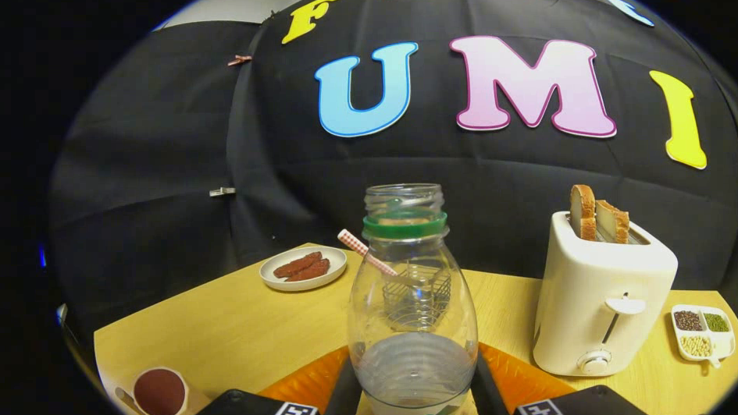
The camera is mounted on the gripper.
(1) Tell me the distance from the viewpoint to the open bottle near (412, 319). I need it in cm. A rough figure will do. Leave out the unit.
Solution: 8
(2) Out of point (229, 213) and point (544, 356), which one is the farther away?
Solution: point (229, 213)
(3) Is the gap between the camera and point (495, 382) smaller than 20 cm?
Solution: yep
